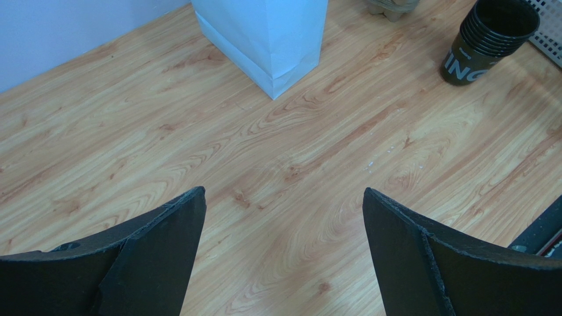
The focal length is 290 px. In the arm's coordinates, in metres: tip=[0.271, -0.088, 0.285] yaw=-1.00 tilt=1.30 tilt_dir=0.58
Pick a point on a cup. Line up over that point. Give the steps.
Cup: pixel (488, 39)
Spot straight below the gripper: (290, 254)
Gap right in the picture ≈ 0.282 m
Gap up in the picture ≈ 0.279 m
Picture right, in the arm's axes = (cos(yaw), sin(yaw)) = (cos(-1.00), sin(-1.00)) = (0.540, -0.841)
Picture up, in the arm's axes = (-sin(yaw), cos(yaw)) = (0.841, 0.540)
Move = gap right × picture right + gap up × picture up = 0.282 × (0.540, -0.841) + 0.279 × (0.841, 0.540) = (0.387, -0.087) m
New position = tip + move = (0.271, -0.088) + (0.387, -0.087) = (0.658, -0.175) m
Length of the move = √(0.387² + (-0.087)²) = 0.397 m
Lined up before moving (within 0.02 m)? 0.397 ≥ 0.02, so no
